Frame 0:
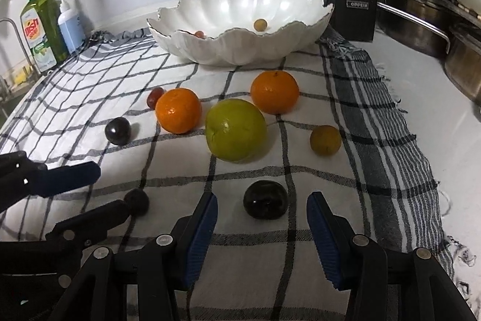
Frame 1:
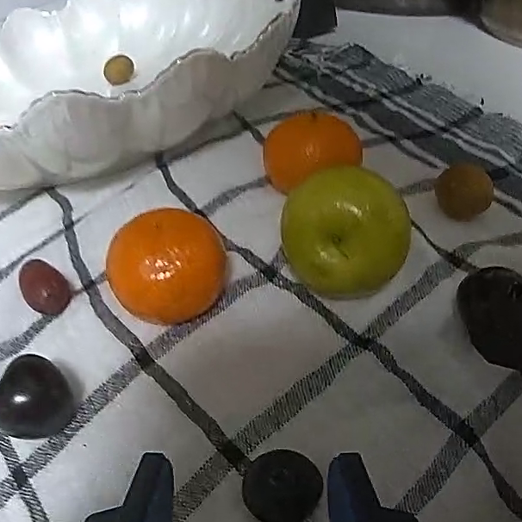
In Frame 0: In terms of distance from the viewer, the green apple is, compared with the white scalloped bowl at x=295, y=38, closer.
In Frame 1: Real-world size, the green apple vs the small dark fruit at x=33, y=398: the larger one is the green apple.
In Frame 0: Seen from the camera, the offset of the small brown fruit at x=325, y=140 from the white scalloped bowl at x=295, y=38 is 1.1 cm right, 11.2 cm down and 6.4 cm back.
